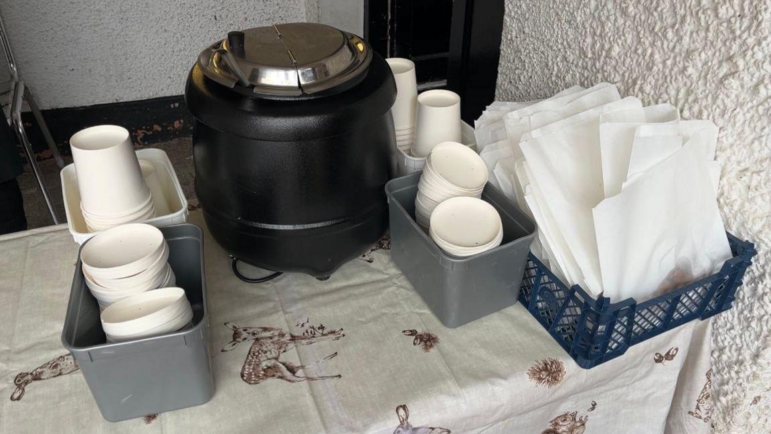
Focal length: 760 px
closest between the white plastic tub near (164, 183) and the upside-down paper cup near (146, 314): the upside-down paper cup
closest between the gray plastic tub near (148, 357) and the white paper bag near (573, 181): the gray plastic tub
the white paper bag near (573, 181) maximum length: 10.9 in
the stainless steel lid near (286, 58) estimated length: 10.7 in
